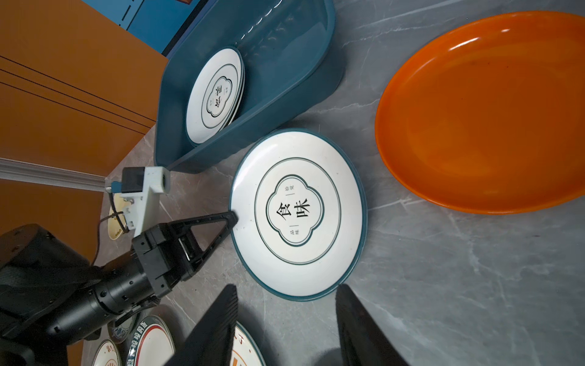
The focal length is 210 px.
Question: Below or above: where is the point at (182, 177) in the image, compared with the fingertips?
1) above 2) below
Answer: 1) above

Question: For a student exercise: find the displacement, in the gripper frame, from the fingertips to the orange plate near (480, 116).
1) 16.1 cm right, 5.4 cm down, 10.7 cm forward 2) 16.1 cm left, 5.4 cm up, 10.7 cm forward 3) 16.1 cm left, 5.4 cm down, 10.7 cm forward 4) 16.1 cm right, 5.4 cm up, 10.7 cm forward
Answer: 4) 16.1 cm right, 5.4 cm up, 10.7 cm forward

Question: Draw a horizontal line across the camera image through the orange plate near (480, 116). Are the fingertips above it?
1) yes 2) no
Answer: 2) no

